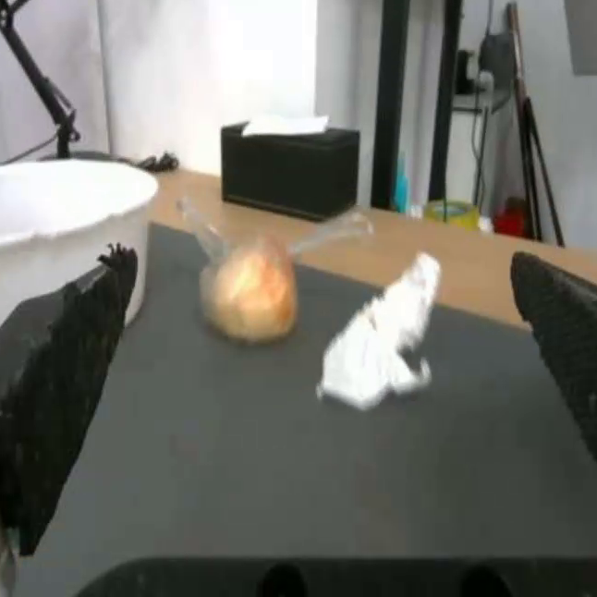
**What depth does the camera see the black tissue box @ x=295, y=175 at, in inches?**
roughly 28.2 in

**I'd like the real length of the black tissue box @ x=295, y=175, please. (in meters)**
roughly 0.232 m

